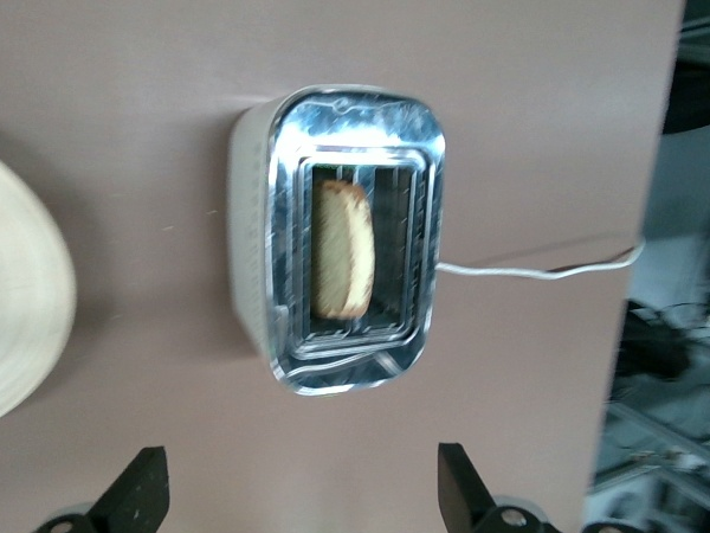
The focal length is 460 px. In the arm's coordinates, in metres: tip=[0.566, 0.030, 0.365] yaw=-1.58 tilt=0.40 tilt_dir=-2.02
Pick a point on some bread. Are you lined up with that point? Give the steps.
Bread: at (343, 254)
Spot straight below the gripper: (196, 252)
Offset right in the image ≈ 0.088 m
Offset up in the image ≈ 0.031 m
Image right, in the arm's axes = (cos(yaw), sin(yaw)) = (cos(-1.58), sin(-1.58)) = (-0.009, -1.000)
Image up, in the arm's axes = (-sin(yaw), cos(yaw)) = (1.000, -0.009)
Move = offset right × image right + offset up × image up = 0.088 × (-0.009, -1.000) + 0.031 × (1.000, -0.009) = (0.030, -0.088) m
Target = tip + move = (0.566, 0.030) + (0.030, -0.088) = (0.596, -0.058) m
Length of the move = √(0.030² + (-0.088)²) = 0.093 m
Lined up (within 0.02 m)? 0.093 ≥ 0.02, so no
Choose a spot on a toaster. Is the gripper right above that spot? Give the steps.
Toaster: at (374, 139)
Spot straight below the gripper: (196, 252)
Offset right in the image ≈ 0.122 m
Offset up in the image ≈ 0.112 m
Image right, in the arm's axes = (cos(yaw), sin(yaw)) = (cos(-1.58), sin(-1.58)) = (-0.009, -1.000)
Image up, in the arm's axes = (-sin(yaw), cos(yaw)) = (1.000, -0.009)
Move = offset right × image right + offset up × image up = 0.122 × (-0.009, -1.000) + 0.112 × (1.000, -0.009) = (0.111, -0.123) m
Target = tip + move = (0.566, 0.030) + (0.111, -0.123) = (0.677, -0.093) m
Length of the move = √(0.111² + (-0.123)²) = 0.166 m
Lined up (within 0.02 m)? 0.166 ≥ 0.02, so no
